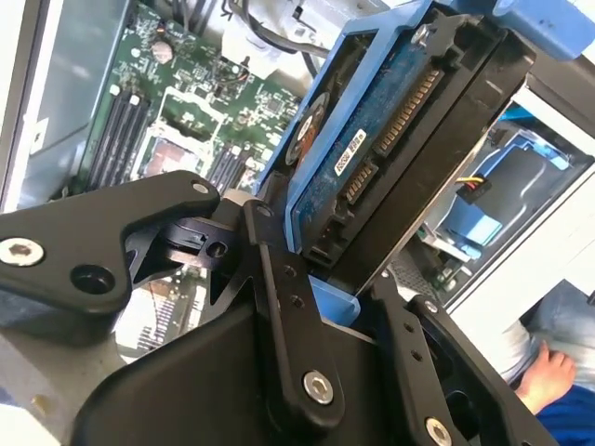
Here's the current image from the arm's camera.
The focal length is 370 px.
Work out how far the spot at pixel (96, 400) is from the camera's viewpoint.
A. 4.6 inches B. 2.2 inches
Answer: B.
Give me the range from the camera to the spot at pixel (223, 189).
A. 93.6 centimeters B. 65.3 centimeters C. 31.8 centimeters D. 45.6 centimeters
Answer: D.
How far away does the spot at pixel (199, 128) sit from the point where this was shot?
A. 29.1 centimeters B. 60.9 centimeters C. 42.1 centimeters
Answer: C.
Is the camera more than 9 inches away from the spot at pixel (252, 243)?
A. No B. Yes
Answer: A.
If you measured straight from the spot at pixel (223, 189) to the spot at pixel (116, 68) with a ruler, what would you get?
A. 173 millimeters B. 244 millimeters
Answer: A.
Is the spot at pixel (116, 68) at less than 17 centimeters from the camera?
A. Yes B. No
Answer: B.
